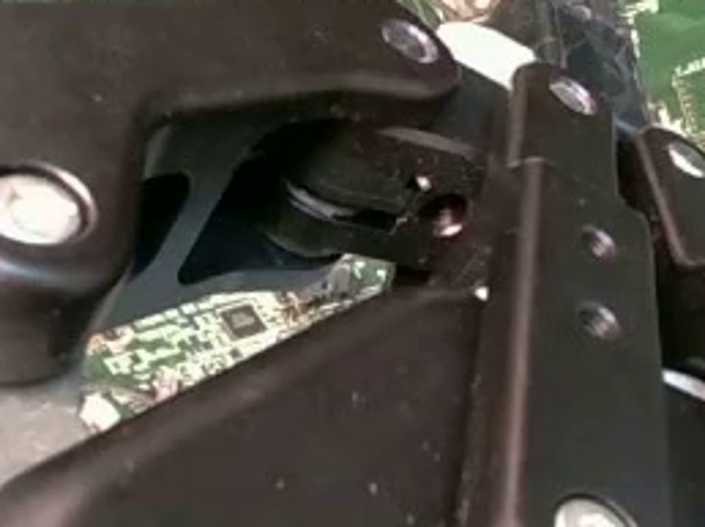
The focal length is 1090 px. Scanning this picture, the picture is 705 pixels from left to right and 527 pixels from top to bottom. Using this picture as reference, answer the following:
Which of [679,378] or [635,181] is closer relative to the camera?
[679,378]

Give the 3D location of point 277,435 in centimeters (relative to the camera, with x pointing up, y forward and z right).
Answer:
(-1.1, 7.4, -0.5)

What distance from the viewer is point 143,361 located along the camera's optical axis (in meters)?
0.365

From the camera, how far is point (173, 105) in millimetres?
95

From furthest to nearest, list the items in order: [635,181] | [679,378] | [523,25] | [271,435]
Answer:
[523,25] > [635,181] > [679,378] > [271,435]

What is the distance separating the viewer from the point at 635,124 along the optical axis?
137 millimetres

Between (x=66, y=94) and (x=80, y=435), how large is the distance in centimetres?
2.8

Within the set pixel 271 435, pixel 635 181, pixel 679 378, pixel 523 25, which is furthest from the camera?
pixel 523 25

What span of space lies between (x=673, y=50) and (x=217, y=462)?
236 mm

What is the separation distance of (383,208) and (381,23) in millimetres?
21

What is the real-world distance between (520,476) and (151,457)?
2.3cm

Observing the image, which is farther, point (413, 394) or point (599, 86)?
point (599, 86)

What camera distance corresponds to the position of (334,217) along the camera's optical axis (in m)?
0.117

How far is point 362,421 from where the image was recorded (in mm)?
78

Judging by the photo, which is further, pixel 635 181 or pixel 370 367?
pixel 635 181

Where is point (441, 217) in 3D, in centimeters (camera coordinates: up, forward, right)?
(0.5, 12.0, 1.0)

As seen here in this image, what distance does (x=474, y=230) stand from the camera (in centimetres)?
10.7

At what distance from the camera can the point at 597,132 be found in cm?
12.2

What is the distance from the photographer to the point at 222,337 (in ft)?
1.164

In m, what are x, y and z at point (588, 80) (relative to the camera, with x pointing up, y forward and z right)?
(0.024, 0.141, 0.031)

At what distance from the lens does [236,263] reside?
11.0 centimetres

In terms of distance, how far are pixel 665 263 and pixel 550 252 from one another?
26 millimetres
